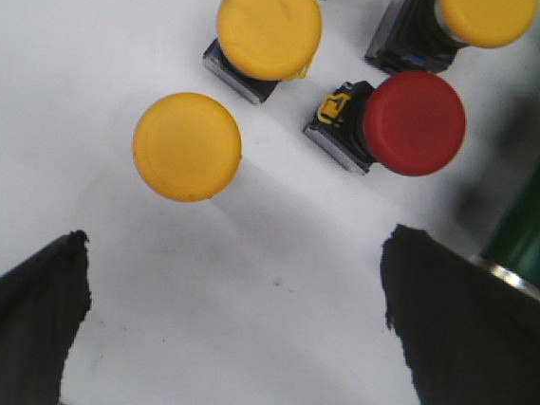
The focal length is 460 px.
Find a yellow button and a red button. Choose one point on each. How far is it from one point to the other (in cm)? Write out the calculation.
Yellow button: at (186, 138), depth ≈ 16.0 cm
Red button: at (414, 118), depth ≈ 16.8 cm
Difference in the image plane ≈ 8.1 cm
Depth difference = 16.8 - 16.0 = 0.8 cm
Total distance = √(difference in the image plane² + depth difference²) = √(8.1² + 0.8²) = 8.1 cm
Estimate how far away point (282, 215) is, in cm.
23.9
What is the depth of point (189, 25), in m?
0.235
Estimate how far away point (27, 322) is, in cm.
8.2
